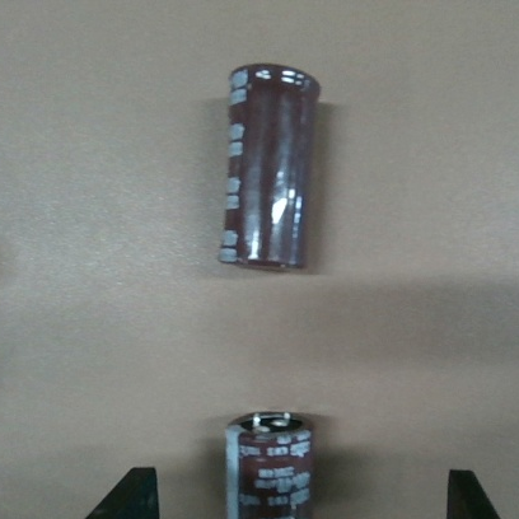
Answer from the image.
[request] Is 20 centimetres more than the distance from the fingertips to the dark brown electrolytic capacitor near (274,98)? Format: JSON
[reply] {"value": true}
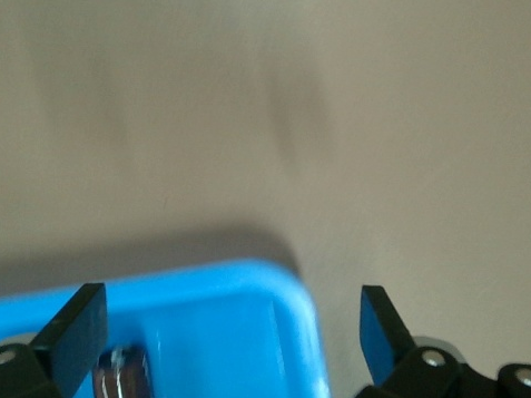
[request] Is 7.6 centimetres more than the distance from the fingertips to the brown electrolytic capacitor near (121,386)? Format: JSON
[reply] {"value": false}
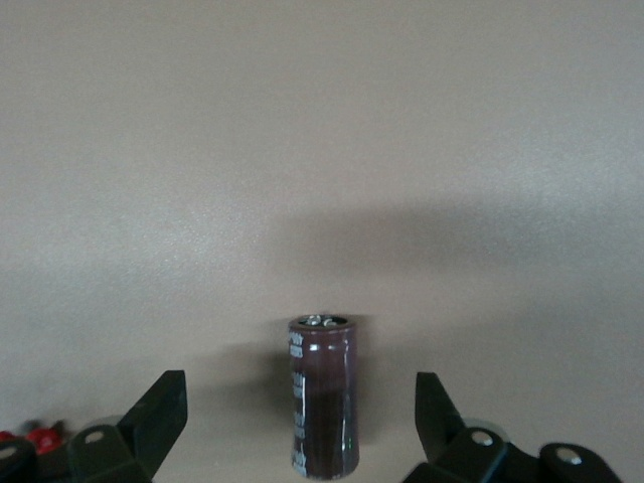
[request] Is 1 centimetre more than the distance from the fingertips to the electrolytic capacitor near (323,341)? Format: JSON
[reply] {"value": false}
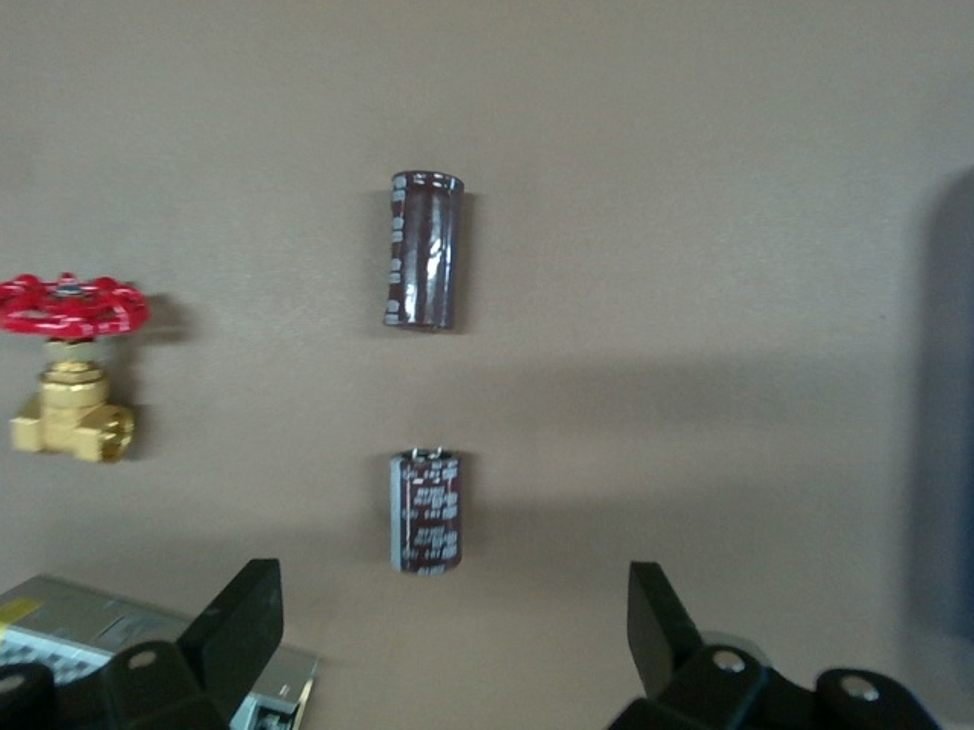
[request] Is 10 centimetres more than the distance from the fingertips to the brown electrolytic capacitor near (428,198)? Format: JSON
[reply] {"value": false}
